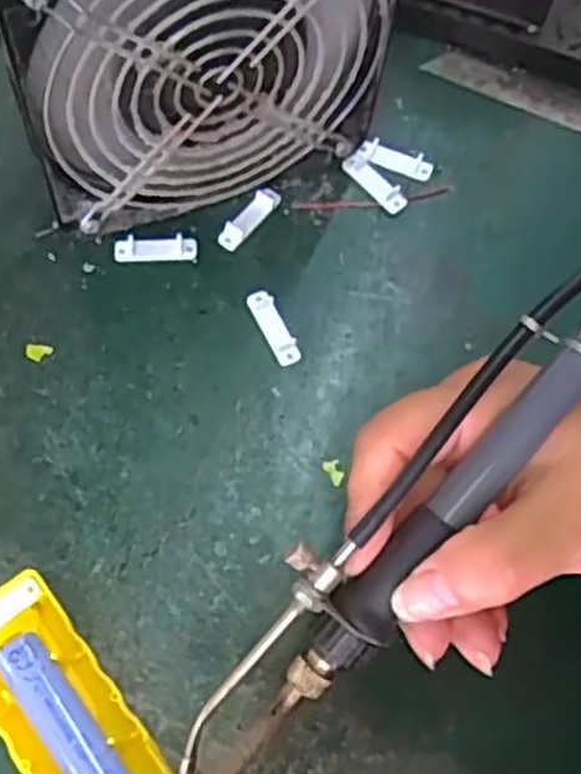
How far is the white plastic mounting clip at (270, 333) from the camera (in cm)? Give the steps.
Edges: (254, 292), (293, 365)
True size ~ 3.6 cm
Size in the image = sqrt((293 - 254)**2 + (365 - 292)**2) = 83 px
Focal length ~ 860 px
Depth = focal length * true size / size in the image = 860 * 3.6 / 83 = 37.3 cm
